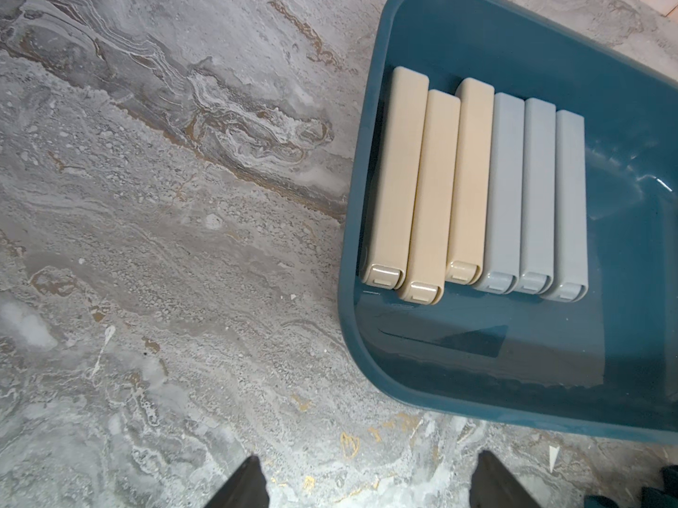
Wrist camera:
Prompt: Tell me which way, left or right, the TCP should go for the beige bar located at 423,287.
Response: Right.

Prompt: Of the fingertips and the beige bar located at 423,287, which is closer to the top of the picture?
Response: The beige bar located at 423,287.

